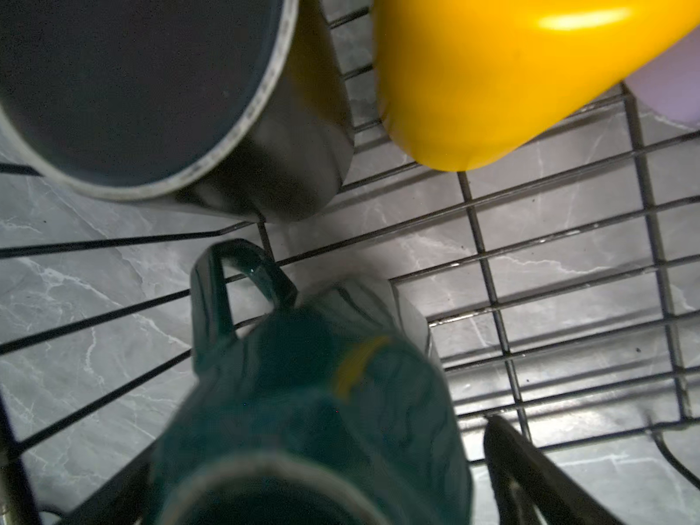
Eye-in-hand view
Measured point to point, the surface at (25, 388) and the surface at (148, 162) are 10.8 in apart.
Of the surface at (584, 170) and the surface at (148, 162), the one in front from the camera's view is the surface at (148, 162).
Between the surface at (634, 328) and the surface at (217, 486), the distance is 8.4 in.
